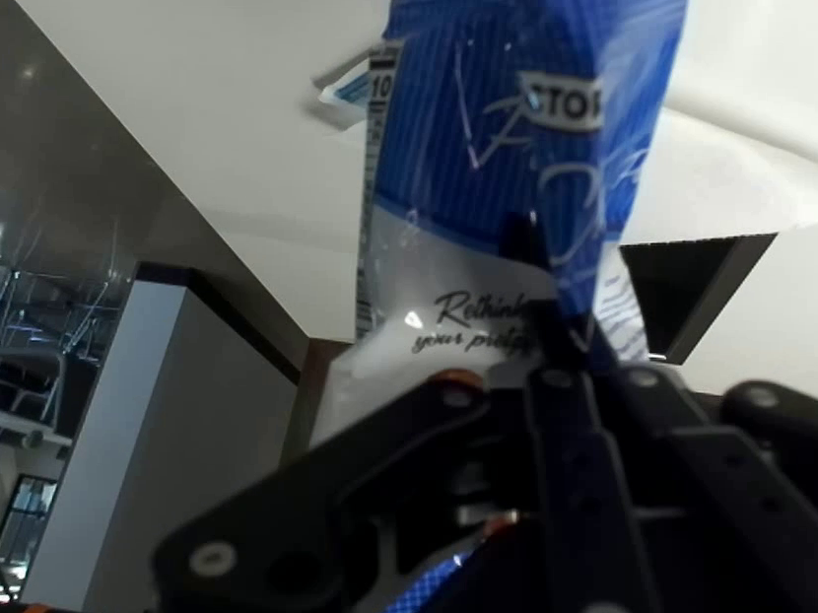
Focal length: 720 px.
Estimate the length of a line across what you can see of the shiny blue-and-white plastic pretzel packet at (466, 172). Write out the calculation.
Real size: about 5.7 cm
Edges: (366, 160), (635, 193)
Size in pixels = sqrt((635 - 366)^2 + (193 - 160)^2) = 271 px
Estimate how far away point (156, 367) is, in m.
3.129
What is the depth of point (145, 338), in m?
3.197
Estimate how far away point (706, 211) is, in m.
0.388
